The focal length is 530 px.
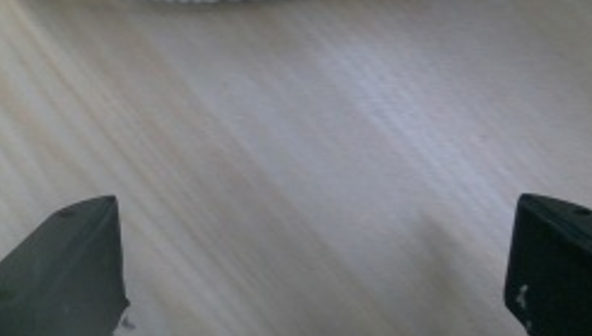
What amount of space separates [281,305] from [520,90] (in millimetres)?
78

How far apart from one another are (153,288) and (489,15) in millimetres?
107

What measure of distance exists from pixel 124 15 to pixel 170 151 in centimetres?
3.8

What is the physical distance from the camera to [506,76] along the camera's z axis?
5.20 inches

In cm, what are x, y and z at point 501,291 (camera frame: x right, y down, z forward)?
(4.8, 2.9, 12.4)

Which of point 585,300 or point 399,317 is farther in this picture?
point 399,317

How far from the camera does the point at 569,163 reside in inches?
5.07

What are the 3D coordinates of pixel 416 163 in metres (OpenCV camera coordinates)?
(0.029, -0.001, 0.129)

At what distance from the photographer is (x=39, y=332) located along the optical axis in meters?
0.06

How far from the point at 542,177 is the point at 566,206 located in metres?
0.04

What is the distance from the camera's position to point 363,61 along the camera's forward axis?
0.13 m

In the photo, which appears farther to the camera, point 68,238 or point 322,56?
point 322,56

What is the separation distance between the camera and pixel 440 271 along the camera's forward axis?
0.12 meters

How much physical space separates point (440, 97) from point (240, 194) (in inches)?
2.15

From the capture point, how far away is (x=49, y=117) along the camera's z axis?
0.436 feet

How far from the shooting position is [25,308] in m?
0.06

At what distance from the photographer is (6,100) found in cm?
13.4

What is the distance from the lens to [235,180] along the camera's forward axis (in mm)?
129

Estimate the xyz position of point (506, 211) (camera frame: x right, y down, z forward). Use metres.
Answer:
(0.050, 0.011, 0.127)

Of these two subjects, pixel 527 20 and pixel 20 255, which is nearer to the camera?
pixel 20 255
